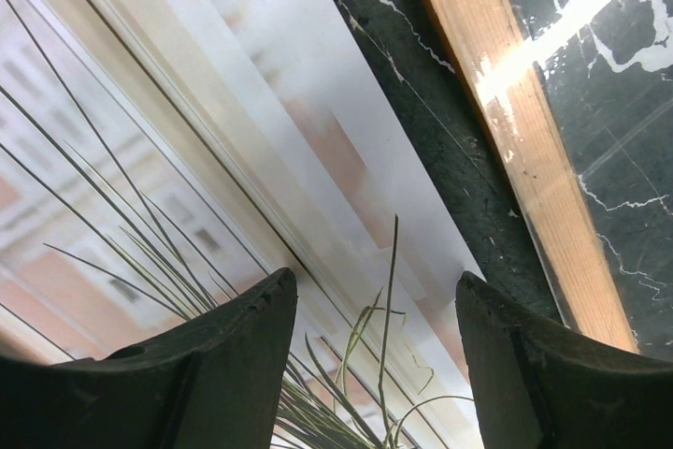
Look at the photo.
**Question:** Straight-line distance, gripper fingertips to the brown backing board near 475,23 (inches)?
**Answer:** 3.5 inches

